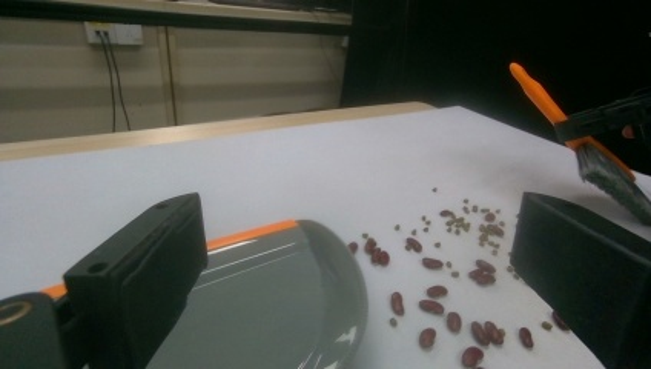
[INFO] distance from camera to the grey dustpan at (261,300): 216mm
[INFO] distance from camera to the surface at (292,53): 1607mm
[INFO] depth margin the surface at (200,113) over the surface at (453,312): 1258mm
